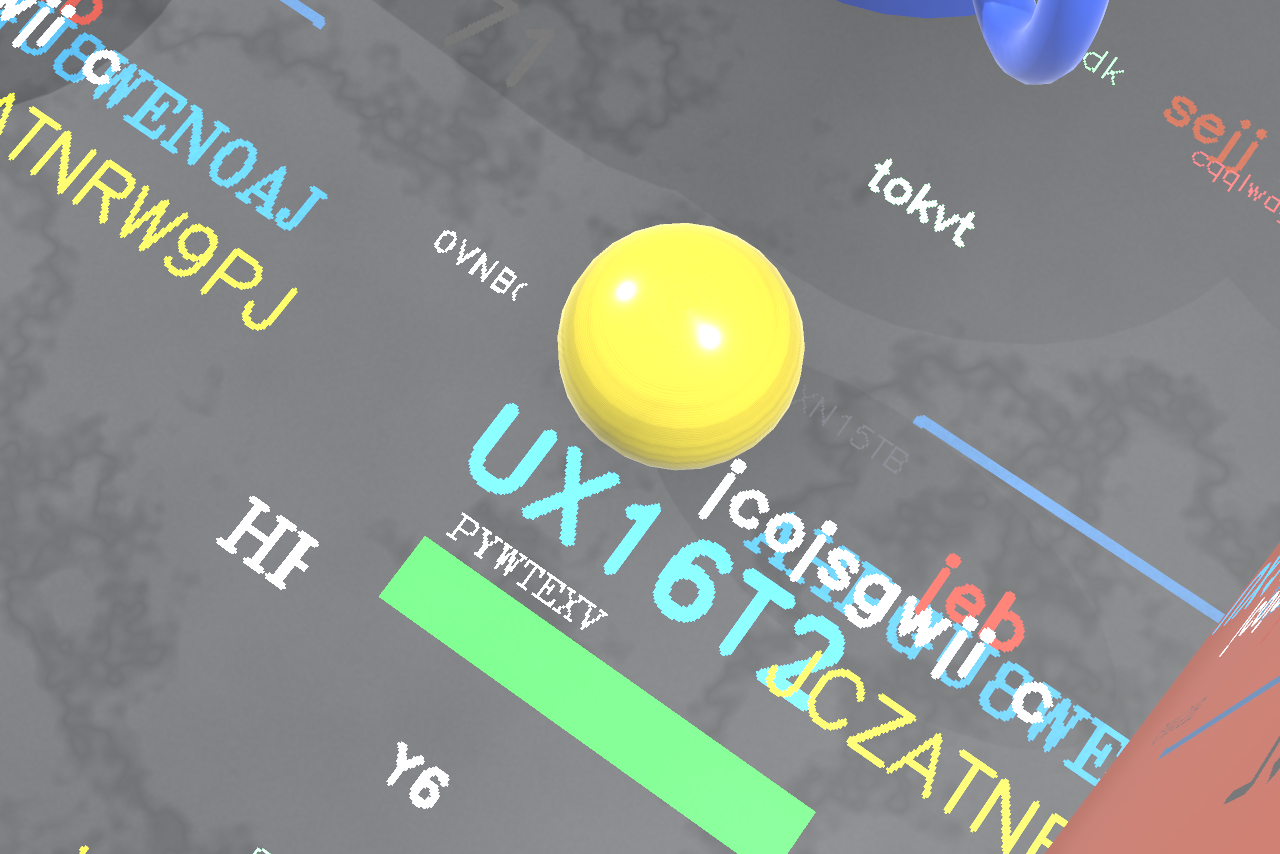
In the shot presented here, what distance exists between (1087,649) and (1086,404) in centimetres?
4.2

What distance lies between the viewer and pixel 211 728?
0.35 m

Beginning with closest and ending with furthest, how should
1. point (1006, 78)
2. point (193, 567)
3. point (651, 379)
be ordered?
point (651, 379) < point (193, 567) < point (1006, 78)

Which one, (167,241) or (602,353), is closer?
(602,353)

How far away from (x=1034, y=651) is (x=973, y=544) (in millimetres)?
20

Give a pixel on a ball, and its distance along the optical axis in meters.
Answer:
[680,346], 0.331 meters

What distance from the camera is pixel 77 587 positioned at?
36.0 centimetres

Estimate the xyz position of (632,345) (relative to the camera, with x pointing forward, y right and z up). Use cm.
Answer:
(33.3, -0.1, 1.2)

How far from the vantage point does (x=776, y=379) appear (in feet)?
1.11

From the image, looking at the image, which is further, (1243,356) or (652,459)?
(1243,356)

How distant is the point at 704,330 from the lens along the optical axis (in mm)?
332

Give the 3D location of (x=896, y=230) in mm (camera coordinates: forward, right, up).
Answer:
(379, 45, 34)

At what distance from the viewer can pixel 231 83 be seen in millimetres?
387

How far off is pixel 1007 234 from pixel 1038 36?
5.9 cm

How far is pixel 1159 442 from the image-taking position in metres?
0.37

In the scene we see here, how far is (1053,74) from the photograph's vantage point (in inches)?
13.19

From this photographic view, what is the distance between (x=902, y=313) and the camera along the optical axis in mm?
374
